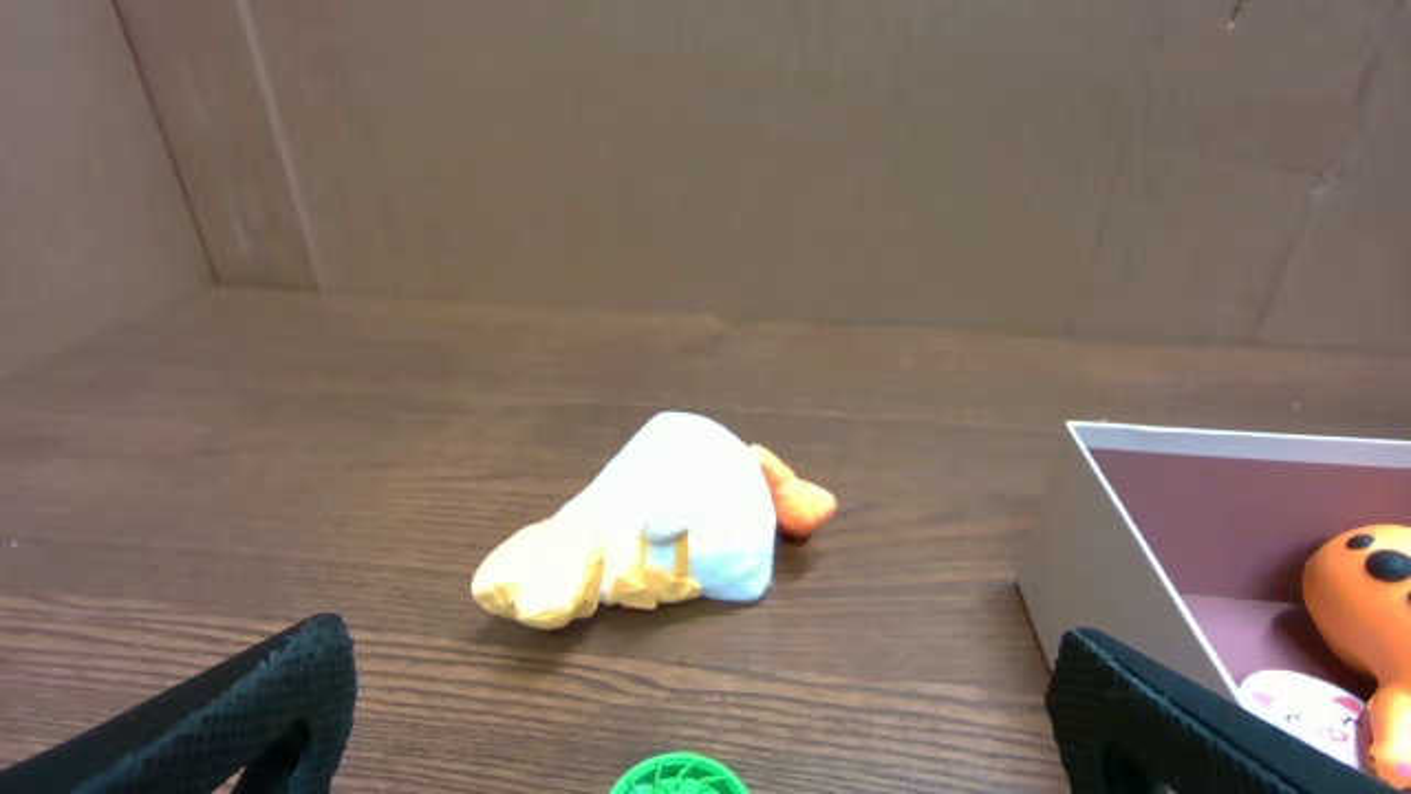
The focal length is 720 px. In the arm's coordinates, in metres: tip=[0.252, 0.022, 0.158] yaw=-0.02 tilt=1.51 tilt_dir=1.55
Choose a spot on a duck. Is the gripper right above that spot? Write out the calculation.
Duck: pixel (651, 543)
Where the gripper would land: below the picture
Offset right in the picture ≈ -0.020 m
Offset up in the picture ≈ 0.164 m
Picture right, in the arm's axes = (cos(yaw), sin(yaw)) = (cos(-0.02), sin(-0.02)) = (1.000, -0.020)
Picture up, in the arm's axes = (-sin(yaw), cos(yaw)) = (0.020, 1.000)
Move = offset right · picture right + offset up · picture up = -0.020 · (1.000, -0.020) + 0.164 · (0.020, 1.000) = (-0.017, 0.164) m
New position = tip + move = (0.252, 0.022) + (-0.017, 0.164) = (0.235, 0.186) m
Length of the move = √((-0.017)² + 0.164²) = 0.165 m
Lined up (within 0.02 m)? 0.165 ≥ 0.02, so no
